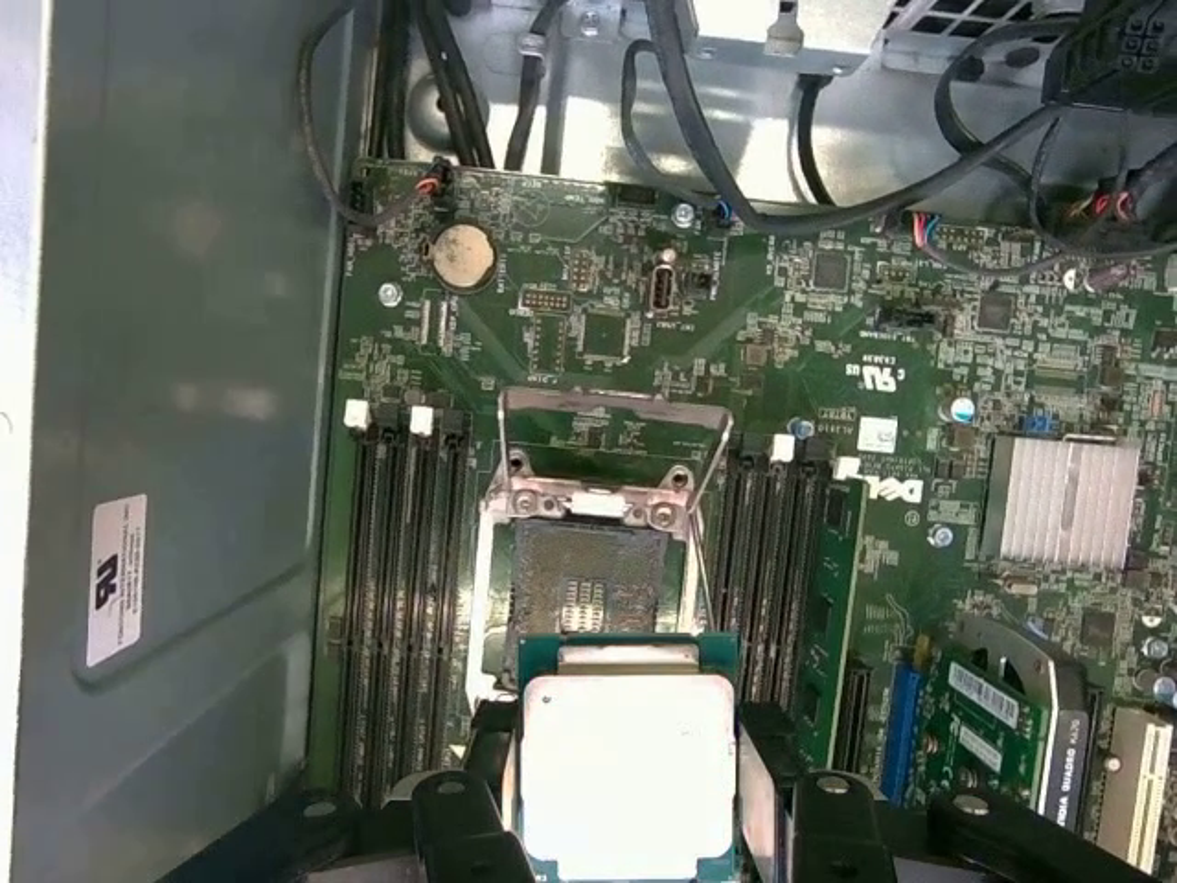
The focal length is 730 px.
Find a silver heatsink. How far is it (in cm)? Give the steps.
Location: (1060, 495)
Endpoints: (990, 493), (1131, 506)
Span in pixels = √((1131 − 990)² + (506 − 493)²) = 142 px
Real span ≈ 4.7 cm
Depth = focal length × real span / span in pixels = 730 × 4.7 / 142 = 24.2 cm
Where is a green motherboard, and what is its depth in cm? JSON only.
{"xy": [508, 286], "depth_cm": 24.5}
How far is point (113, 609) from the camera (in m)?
0.137
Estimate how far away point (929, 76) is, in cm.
25.8
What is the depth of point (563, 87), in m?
0.256
